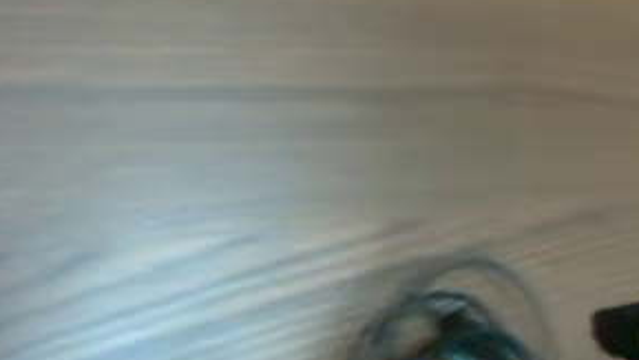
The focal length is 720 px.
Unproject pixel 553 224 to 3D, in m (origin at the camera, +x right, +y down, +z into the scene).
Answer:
(0.170, 0.032, 0.503)

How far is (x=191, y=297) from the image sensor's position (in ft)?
1.313

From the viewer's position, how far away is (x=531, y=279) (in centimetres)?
48.3

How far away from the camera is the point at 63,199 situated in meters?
0.393

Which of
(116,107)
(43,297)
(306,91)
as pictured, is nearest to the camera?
(43,297)

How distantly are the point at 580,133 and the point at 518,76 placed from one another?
0.222ft

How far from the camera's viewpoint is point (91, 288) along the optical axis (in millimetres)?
385

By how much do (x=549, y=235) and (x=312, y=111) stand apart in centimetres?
19.1

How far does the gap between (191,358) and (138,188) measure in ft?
0.315

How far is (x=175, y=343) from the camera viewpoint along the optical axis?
1.282 feet

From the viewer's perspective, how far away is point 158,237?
40.4 centimetres

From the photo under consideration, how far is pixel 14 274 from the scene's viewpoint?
0.374 meters

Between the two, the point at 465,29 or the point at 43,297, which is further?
the point at 465,29

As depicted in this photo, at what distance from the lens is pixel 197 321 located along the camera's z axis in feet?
1.306

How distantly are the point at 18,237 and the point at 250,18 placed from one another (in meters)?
0.187

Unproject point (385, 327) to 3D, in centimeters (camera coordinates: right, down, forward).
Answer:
(4.1, 8.9, 43.4)

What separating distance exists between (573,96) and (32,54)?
380 mm

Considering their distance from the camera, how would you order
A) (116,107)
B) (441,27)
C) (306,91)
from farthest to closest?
(441,27) > (306,91) > (116,107)

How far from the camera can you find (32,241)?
382mm

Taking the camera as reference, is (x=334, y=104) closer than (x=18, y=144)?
No

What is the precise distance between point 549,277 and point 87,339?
297 millimetres

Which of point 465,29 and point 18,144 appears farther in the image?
point 465,29

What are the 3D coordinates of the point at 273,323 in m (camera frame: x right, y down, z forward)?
(-0.024, 0.080, 0.411)
